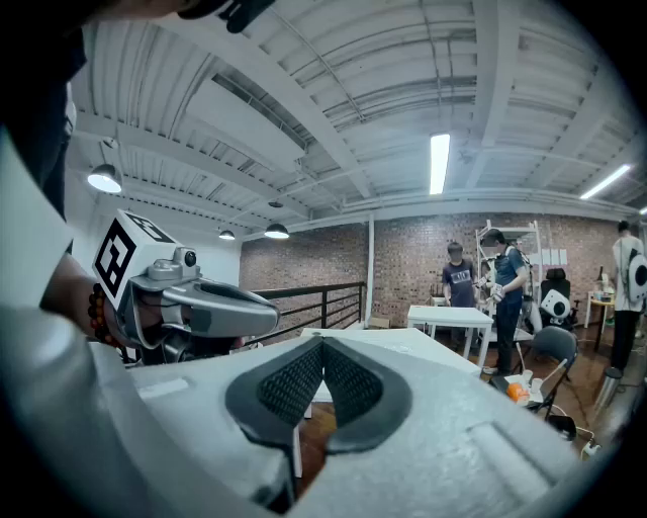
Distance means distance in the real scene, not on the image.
the spot at pixel column 330, row 177 / the spot at pixel column 309, row 161 distance: 0.6 metres
the spot at pixel column 330, row 177 camera depth: 2.2 metres
the spot at pixel column 373, row 262 camera depth: 3.2 metres
